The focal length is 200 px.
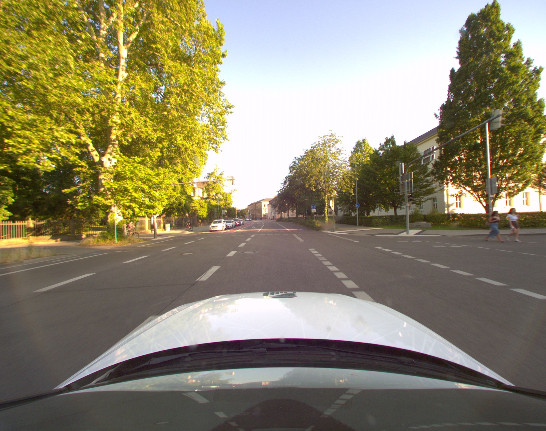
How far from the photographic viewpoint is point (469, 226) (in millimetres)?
18279

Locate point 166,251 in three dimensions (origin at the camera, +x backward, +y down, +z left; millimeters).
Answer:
(-10381, 1867, 5617)

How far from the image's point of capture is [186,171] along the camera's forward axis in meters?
24.1

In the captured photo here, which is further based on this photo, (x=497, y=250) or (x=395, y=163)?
(x=395, y=163)

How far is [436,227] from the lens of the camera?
18.9 meters

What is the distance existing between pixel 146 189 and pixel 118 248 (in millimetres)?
7151

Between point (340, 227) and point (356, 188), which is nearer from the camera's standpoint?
point (340, 227)

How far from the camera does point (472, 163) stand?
19.1 meters

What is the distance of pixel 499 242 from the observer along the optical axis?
32.8 ft

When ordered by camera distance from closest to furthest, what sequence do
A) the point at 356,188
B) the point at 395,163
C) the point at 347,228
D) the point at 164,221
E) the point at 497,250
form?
the point at 497,250
the point at 347,228
the point at 395,163
the point at 356,188
the point at 164,221

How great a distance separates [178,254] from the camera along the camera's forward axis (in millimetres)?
9045

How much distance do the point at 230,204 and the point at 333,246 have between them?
220 feet

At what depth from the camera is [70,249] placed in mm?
13660

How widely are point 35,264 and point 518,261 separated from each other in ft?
59.7

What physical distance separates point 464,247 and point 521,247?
2099 millimetres

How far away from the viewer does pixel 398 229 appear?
18.5 meters

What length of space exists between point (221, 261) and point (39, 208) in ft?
153

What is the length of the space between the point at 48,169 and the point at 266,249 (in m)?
10.4

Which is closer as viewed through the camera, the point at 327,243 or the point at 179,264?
the point at 179,264

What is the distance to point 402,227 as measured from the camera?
20.7 meters

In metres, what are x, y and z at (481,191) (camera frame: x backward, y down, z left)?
(-20.00, -2.24, -20.08)

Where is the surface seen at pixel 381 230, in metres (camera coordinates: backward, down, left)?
(-18.78, 1.47, -9.61)

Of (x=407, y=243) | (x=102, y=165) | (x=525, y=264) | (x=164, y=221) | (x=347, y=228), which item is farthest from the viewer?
(x=164, y=221)
